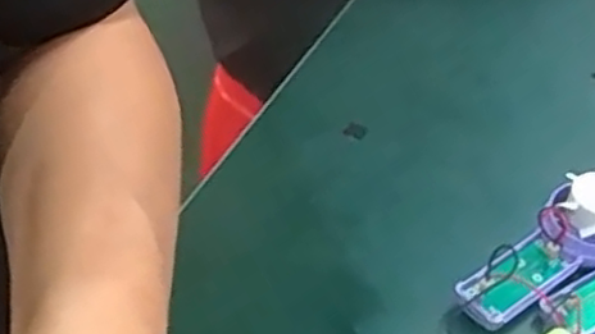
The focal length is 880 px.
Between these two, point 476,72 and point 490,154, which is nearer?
point 490,154

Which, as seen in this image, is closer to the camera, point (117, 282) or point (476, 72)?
point (117, 282)

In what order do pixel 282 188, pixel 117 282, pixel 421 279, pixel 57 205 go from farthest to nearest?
pixel 282 188
pixel 421 279
pixel 57 205
pixel 117 282

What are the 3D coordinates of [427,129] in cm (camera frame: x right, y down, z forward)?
(7.0, -2.0, 47.1)

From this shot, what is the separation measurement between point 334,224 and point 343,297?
43 millimetres

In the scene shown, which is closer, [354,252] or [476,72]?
[354,252]

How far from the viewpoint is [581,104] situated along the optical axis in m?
0.493

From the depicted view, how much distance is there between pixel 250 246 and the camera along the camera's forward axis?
0.408 m

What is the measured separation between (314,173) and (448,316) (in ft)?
0.347

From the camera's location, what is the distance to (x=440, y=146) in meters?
0.462

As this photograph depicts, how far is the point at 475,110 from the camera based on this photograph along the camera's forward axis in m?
0.491

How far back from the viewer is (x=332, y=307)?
1.255ft

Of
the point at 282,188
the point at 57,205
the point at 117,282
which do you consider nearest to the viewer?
the point at 117,282

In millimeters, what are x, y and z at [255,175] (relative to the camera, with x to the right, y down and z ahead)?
(-21, 5, 439)

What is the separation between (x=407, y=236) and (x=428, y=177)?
4.5cm

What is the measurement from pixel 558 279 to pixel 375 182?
0.324ft

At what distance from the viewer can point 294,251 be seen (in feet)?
1.330

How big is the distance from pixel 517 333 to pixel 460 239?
48 mm

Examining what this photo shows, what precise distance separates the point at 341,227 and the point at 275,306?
0.053 m

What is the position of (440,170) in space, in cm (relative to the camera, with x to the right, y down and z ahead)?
(7.2, 0.2, 44.1)

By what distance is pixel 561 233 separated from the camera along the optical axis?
39.1 centimetres

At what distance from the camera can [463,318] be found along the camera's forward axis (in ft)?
1.221

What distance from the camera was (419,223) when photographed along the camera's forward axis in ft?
1.341
